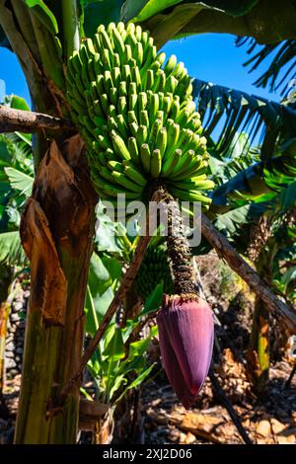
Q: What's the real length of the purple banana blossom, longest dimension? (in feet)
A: 1.0 feet
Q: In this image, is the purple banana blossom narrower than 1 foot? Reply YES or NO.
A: YES
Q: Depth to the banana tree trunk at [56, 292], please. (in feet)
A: 8.3 feet
